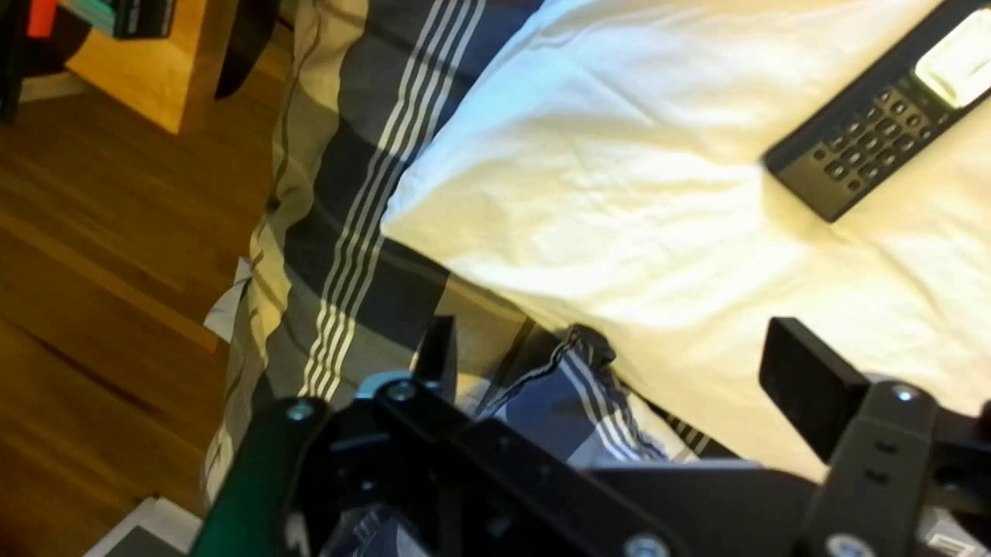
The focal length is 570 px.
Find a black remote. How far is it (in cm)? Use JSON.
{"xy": [889, 107], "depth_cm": 29.1}
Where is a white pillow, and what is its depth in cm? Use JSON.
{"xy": [650, 193], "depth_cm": 34.7}
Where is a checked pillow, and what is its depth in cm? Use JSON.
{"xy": [555, 406], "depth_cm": 42.4}
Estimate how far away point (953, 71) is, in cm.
27.7
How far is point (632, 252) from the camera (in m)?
0.366
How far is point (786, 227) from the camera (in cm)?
33.6
